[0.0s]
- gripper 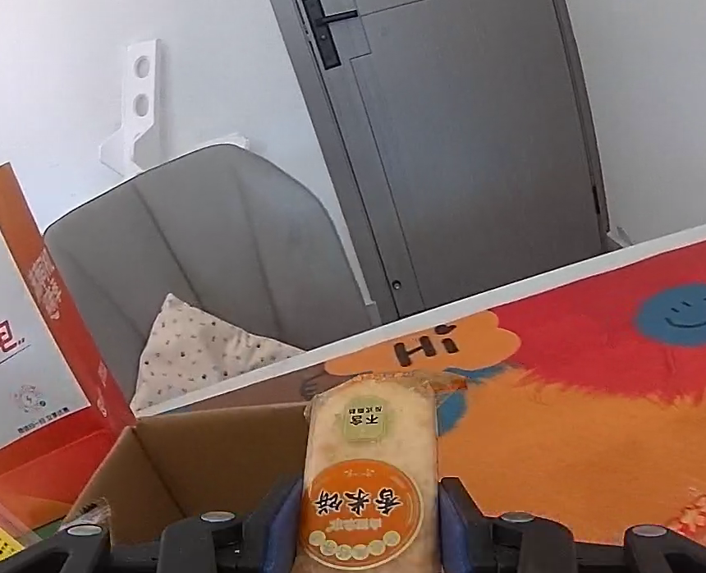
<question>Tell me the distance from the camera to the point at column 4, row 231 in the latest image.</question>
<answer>36.8 cm.</answer>
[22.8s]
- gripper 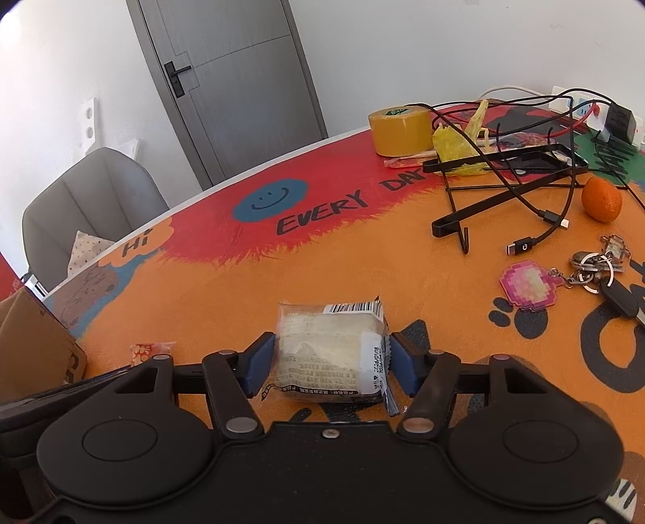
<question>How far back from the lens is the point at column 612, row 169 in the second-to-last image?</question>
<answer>182.1 cm.</answer>
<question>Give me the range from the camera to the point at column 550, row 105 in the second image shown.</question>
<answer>36.7 cm.</answer>
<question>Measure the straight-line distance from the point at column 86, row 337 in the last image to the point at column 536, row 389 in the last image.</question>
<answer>37.7 cm.</answer>
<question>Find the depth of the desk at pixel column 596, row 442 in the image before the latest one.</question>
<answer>33.8 cm.</answer>
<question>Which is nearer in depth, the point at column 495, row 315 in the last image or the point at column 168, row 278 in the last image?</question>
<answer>The point at column 495, row 315 in the last image.</answer>
